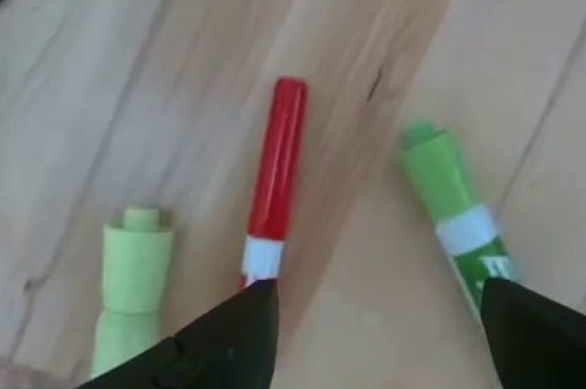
1. Relative to the gripper, where exactly is the short light green marker @ (x=135, y=240): left/right, above/below, ahead/behind?
6.6 centimetres left, 0.8 centimetres up and 1.8 centimetres forward.
2. you're the gripper. is the slim red marker @ (x=269, y=222) less than 9 centimetres from your fingertips? True or false?
True
3. gripper-frame offset to the green-capped marker @ (x=430, y=152)?
Travel 1.5 centimetres right, 2.9 centimetres up and 3.4 centimetres forward.
